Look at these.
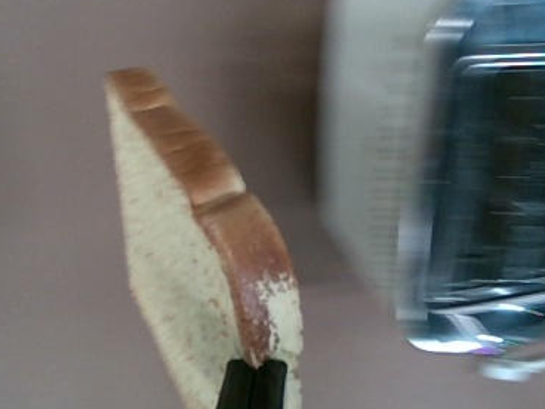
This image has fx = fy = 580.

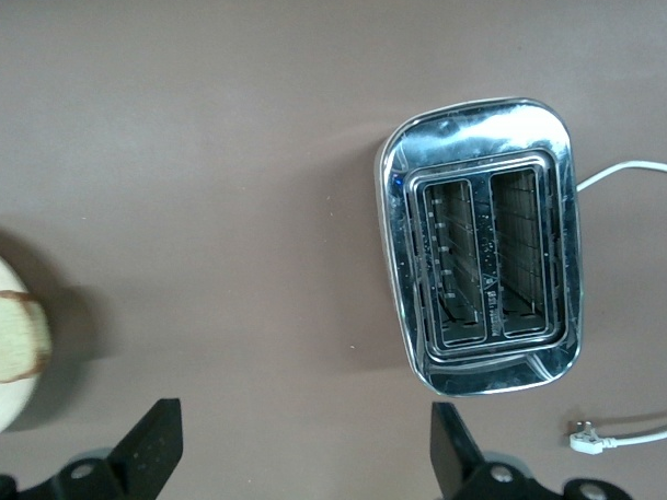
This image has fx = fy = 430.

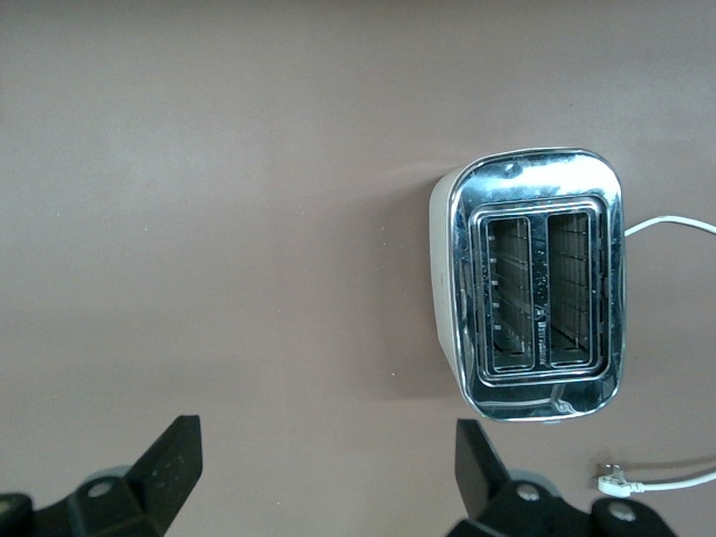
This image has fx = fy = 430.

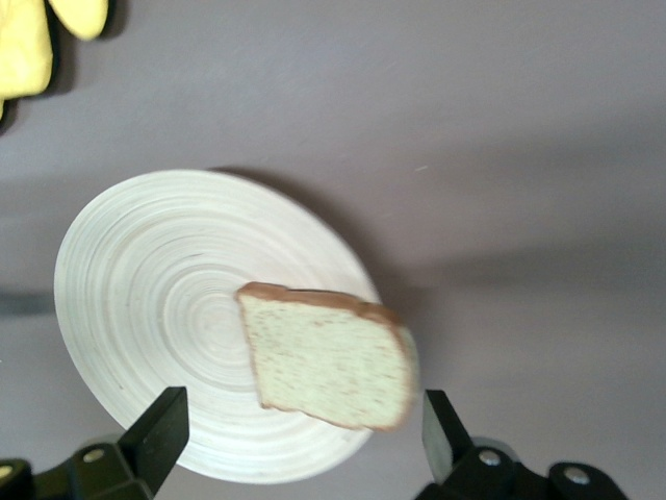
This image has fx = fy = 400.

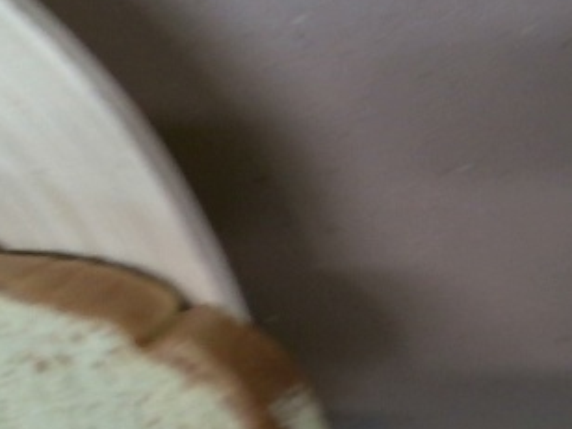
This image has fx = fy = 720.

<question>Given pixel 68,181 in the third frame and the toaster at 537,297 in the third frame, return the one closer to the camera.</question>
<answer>the toaster at 537,297 in the third frame</answer>
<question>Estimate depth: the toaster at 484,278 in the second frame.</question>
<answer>roughly 13.9 in</answer>
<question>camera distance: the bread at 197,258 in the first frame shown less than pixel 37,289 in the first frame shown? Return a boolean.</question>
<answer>true</answer>
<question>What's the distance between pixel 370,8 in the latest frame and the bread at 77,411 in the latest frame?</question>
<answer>roughly 4.3 in</answer>
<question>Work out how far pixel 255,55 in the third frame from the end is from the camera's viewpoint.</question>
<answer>roughly 21.0 in</answer>
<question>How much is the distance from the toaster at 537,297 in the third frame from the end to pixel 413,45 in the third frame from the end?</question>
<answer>roughly 13.5 in</answer>
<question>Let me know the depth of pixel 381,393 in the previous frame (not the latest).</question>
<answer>roughly 11.0 in</answer>
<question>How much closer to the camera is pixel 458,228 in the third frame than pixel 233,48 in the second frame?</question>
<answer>4.5 in</answer>
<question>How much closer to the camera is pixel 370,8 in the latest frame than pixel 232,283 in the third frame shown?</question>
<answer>16.3 in</answer>
